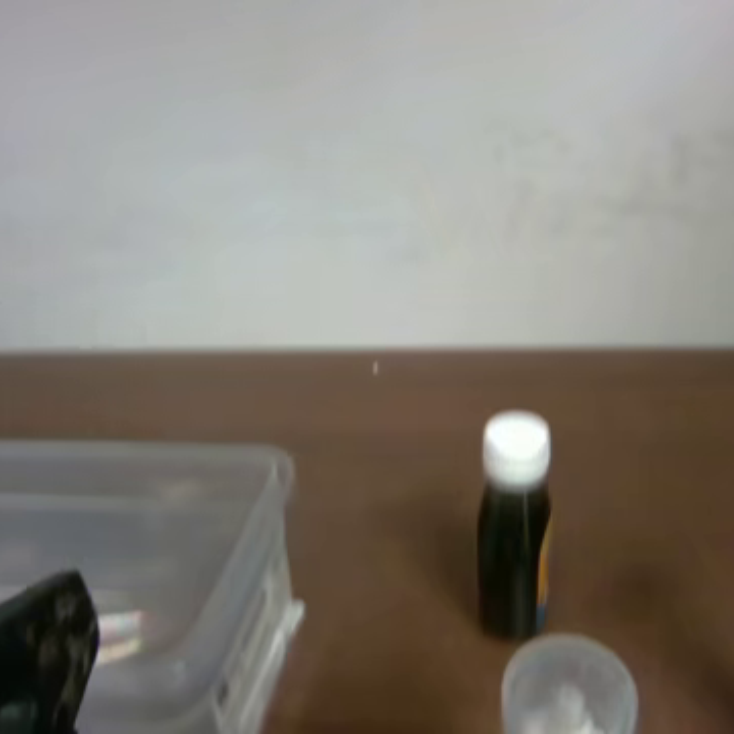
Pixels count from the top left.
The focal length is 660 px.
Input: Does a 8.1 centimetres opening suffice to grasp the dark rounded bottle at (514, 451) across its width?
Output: yes
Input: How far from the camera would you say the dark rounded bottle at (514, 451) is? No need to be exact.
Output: That's 29 centimetres.
